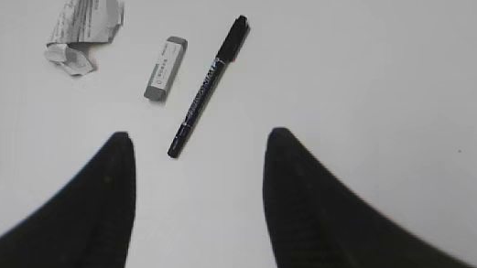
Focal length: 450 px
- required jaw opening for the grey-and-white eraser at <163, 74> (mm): 19
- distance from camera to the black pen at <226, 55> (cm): 37.8
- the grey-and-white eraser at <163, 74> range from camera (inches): 14.8
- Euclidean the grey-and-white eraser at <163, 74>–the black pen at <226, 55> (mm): 55
